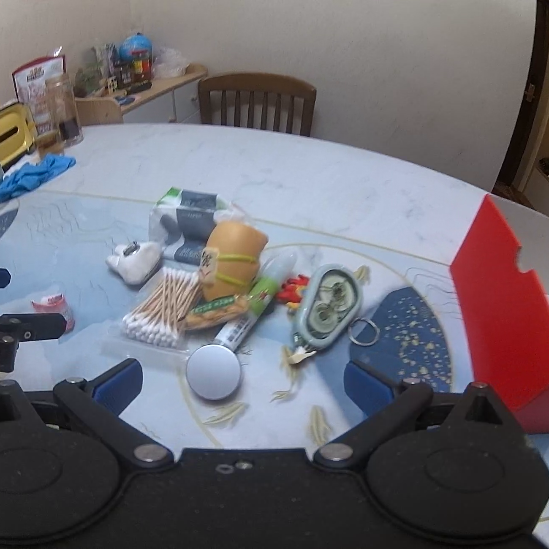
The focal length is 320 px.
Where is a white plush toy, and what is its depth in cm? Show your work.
Pixel: (134, 259)
Endpoints: (119, 276), (152, 241)
Size in pixels = sqrt((152 - 119)^2 + (276 - 241)^2) = 48 px
Real size ≈ 4.7 cm
Distance from the camera = focal length * real size / size in pixels = 320 * 4.7 / 48 = 31.3 cm
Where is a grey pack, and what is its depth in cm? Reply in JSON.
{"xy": [189, 220], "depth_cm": 30.2}
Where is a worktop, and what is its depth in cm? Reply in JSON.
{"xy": [335, 176], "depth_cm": 44.8}
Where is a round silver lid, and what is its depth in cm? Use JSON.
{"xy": [213, 372], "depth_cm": 21.4}
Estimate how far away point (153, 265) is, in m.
0.297
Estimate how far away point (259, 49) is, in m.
0.923
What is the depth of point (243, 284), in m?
0.251
